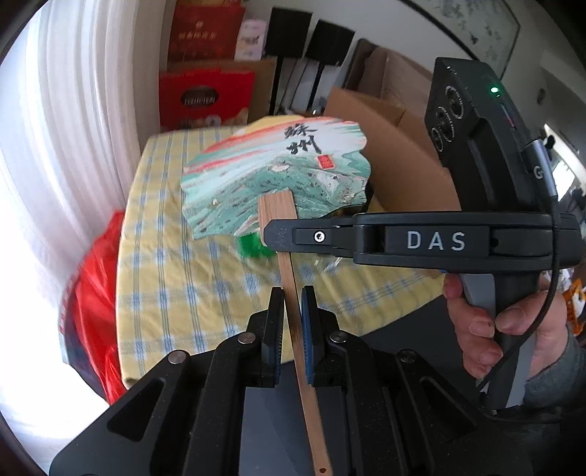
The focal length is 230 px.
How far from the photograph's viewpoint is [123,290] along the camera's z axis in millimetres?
175

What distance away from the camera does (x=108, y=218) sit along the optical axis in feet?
1.164

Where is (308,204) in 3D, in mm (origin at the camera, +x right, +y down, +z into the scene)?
(11, -22, 153)

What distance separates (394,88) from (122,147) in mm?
1121

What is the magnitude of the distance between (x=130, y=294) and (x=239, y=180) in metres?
0.153

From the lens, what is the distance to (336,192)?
6.17 inches

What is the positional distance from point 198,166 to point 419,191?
0.269 m

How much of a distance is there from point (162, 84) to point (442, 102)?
667 mm

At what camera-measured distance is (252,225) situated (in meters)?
0.160

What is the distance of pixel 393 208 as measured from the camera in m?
0.320

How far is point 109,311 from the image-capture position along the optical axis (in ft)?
0.857

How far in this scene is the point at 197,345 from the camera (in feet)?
0.540

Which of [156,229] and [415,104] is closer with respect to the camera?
[156,229]

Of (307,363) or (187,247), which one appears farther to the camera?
(187,247)

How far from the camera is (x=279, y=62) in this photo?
2.417ft

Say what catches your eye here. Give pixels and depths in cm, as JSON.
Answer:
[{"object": "table", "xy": [164, 256], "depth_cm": 20.8}]

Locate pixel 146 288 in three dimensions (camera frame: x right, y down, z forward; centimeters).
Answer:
(-14.0, 5.0, 18.3)

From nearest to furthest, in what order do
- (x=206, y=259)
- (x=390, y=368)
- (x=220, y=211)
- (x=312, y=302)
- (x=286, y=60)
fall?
(x=390, y=368)
(x=312, y=302)
(x=220, y=211)
(x=206, y=259)
(x=286, y=60)
